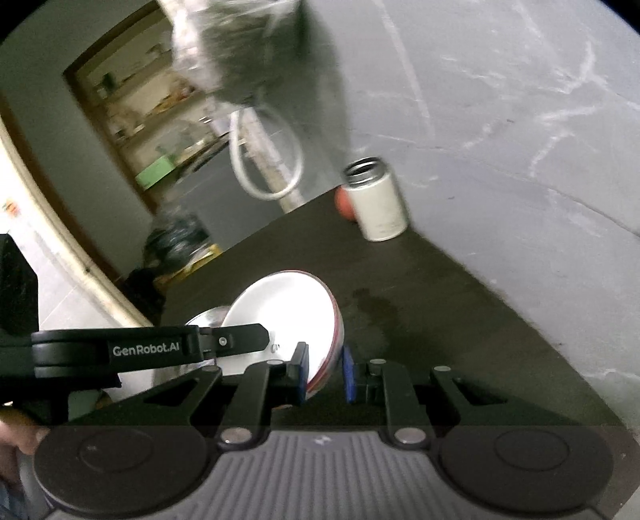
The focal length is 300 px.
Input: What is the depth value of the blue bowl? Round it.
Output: I don't see the blue bowl anywhere in the frame.
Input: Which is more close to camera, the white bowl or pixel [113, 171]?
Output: The white bowl
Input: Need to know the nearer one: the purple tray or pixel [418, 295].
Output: I don't see the purple tray anywhere in the frame.
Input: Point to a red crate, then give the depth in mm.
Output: No red crate in view, so I can't say.
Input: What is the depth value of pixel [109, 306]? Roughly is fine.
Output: 834 millimeters
